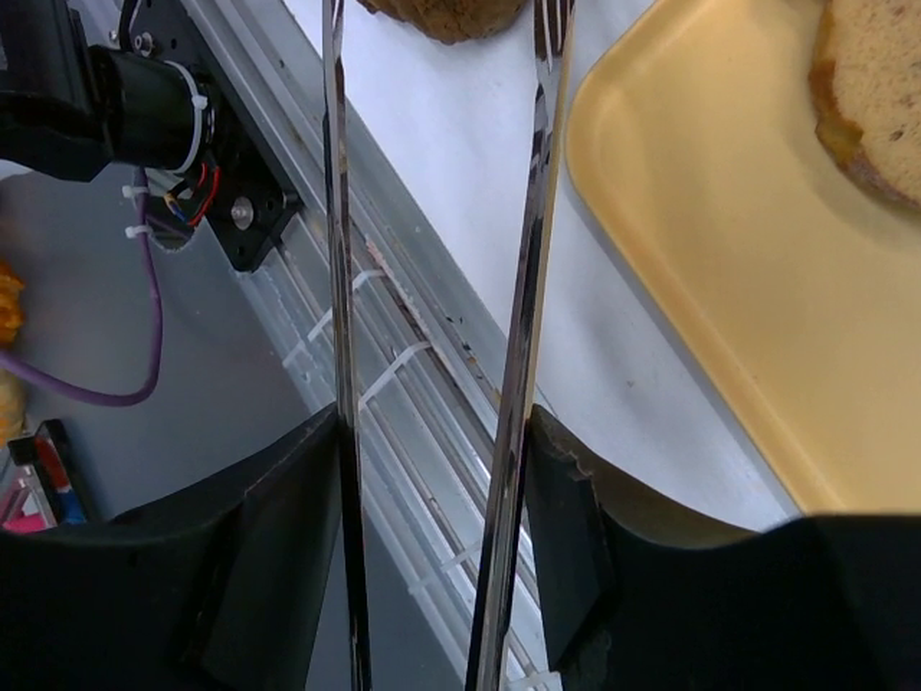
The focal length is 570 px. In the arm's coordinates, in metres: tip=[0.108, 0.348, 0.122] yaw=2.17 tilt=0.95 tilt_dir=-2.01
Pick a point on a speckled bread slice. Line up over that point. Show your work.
Speckled bread slice: at (865, 75)
Spot straight below the gripper: (594, 372)
Offset right in the image: about 0.087 m
Offset up in the image: about 0.092 m
Image right, in the arm's axes = (cos(yaw), sin(yaw)) = (cos(2.17), sin(2.17)) = (-0.564, 0.826)
Image up, in the arm's axes = (-sin(yaw), cos(yaw)) = (-0.826, -0.564)
Move = offset right * image right + offset up * image up = 0.087 * (-0.564, 0.826) + 0.092 * (-0.826, -0.564) = (-0.125, 0.020) m
Target = tip + move = (0.108, 0.348) + (-0.125, 0.020) = (-0.017, 0.368) m
Distance to move = sqrt((-0.125)^2 + 0.020^2) = 0.127 m
Lined up before moving (within 0.02 m)? 0.127 >= 0.02, so no
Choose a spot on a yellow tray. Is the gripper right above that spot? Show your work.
Yellow tray: at (782, 272)
Spot straight below the gripper: (594, 372)
Offset right in the image: about 0.067 m
Offset up in the image: about 0.040 m
Image right, in the arm's axes = (cos(yaw), sin(yaw)) = (cos(2.17), sin(2.17)) = (-0.564, 0.826)
Image up, in the arm's axes = (-sin(yaw), cos(yaw)) = (-0.826, -0.564)
Move = offset right * image right + offset up * image up = 0.067 * (-0.564, 0.826) + 0.040 * (-0.826, -0.564) = (-0.071, 0.033) m
Target = tip + move = (0.108, 0.348) + (-0.071, 0.033) = (0.037, 0.381) m
Distance to move = sqrt((-0.071)^2 + 0.033^2) = 0.078 m
Lined up (within 0.02 m)? 0.078 >= 0.02, so no
